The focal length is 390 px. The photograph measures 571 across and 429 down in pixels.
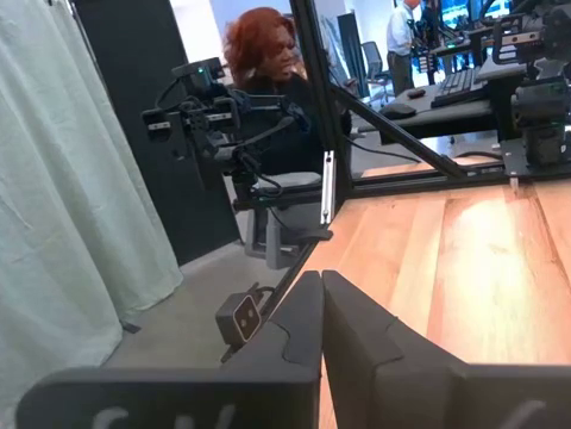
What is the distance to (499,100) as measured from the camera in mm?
936

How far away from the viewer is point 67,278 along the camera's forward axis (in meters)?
2.01

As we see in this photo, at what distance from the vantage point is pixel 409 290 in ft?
1.57

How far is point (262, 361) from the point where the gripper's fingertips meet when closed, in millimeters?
52

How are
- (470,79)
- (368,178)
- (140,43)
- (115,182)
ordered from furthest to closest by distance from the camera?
(140,43) → (115,182) → (470,79) → (368,178)

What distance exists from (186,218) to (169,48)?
1194 millimetres

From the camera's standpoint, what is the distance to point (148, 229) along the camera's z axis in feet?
8.19

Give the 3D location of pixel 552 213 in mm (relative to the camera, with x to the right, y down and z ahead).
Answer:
(384, -1, 549)

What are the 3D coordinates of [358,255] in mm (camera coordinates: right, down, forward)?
(112, 63, 593)

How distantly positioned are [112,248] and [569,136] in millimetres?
2218

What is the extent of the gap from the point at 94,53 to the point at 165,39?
0.47 metres

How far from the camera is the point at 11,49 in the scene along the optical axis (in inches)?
73.39

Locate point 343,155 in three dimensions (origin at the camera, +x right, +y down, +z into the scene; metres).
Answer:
(0.117, -0.120, 0.788)

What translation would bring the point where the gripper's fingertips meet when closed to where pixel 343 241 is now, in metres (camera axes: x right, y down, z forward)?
(0.087, 0.026, 0.544)

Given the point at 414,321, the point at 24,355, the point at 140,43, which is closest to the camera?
the point at 414,321

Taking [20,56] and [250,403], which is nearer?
[250,403]

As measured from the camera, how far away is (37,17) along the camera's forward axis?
6.391ft

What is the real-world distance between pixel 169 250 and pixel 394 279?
2345mm

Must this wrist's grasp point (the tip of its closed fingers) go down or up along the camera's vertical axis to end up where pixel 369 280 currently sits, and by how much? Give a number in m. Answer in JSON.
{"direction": "down", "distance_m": 0.071}

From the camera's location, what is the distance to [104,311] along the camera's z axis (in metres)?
2.17

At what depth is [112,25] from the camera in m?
2.41

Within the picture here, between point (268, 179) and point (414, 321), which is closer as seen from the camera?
point (414, 321)

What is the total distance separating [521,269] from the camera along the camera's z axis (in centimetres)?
45.6

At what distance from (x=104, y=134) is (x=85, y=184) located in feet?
1.04

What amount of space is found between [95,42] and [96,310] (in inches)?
63.56

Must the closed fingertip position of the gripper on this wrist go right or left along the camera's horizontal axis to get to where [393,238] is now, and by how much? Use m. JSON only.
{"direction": "right", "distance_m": 0.160}
